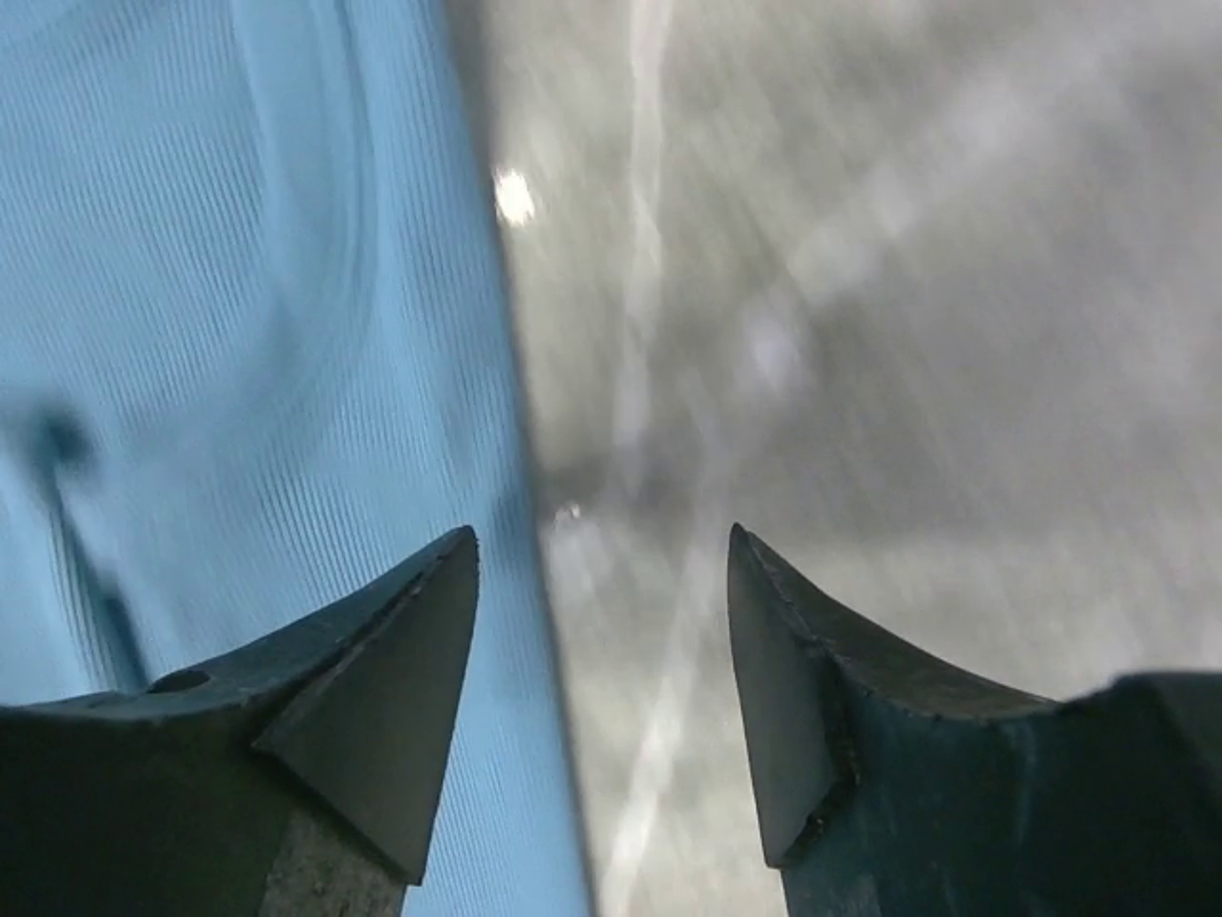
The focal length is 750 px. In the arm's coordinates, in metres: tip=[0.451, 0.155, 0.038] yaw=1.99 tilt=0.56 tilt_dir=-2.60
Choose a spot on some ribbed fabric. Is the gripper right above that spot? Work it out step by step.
Ribbed fabric: at (260, 381)
Going straight down, the gripper lands at: (610, 509)
Offset right in the picture ≈ -0.076 m
Offset up in the picture ≈ 0.028 m
Picture right, in the arm's axes = (cos(yaw), sin(yaw)) = (cos(1.99), sin(1.99)) = (-0.407, 0.913)
Picture up, in the arm's axes = (-sin(yaw), cos(yaw)) = (-0.913, -0.407)
Move = offset right * picture right + offset up * picture up = -0.076 * (-0.407, 0.913) + 0.028 * (-0.913, -0.407) = (0.005, -0.081) m
New position = tip + move = (0.451, 0.155) + (0.005, -0.081) = (0.456, 0.074) m
Distance to move = sqrt(0.005^2 + (-0.081)^2) = 0.081 m
Lined up (within 0.02 m)? 0.081 >= 0.02, so no
